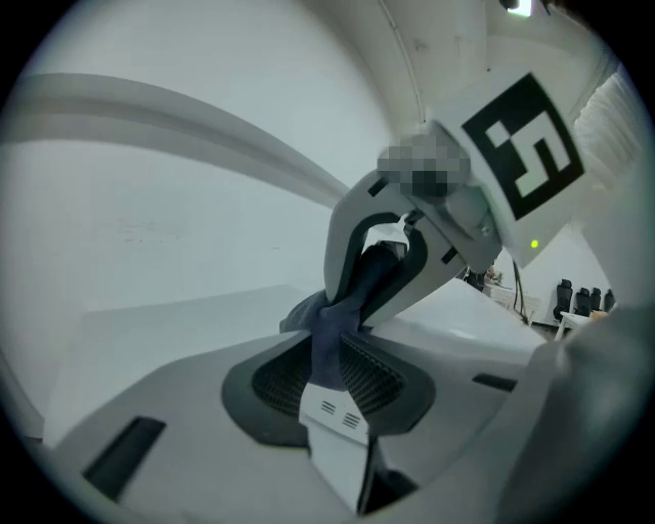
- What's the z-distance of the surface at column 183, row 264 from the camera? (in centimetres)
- Maybe 49.8 centimetres.
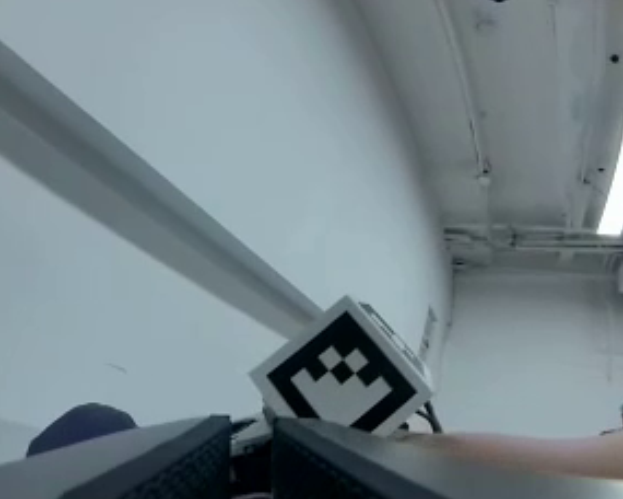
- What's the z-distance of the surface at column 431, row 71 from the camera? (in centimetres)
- Maybe 202.4 centimetres.
